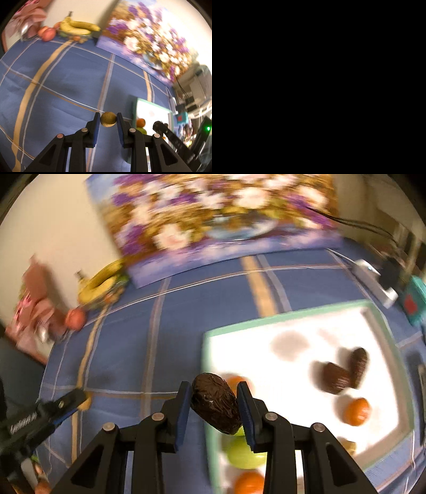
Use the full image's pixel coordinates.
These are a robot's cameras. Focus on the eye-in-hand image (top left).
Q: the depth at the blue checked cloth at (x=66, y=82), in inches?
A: 8.8in
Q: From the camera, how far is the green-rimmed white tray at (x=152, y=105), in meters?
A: 0.309m
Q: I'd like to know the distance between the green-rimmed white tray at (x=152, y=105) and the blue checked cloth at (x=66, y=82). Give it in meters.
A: 0.343m
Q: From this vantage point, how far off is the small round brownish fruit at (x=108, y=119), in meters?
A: 0.118m
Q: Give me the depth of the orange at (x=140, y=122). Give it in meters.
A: 0.235m
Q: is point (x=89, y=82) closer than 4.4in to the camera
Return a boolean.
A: False
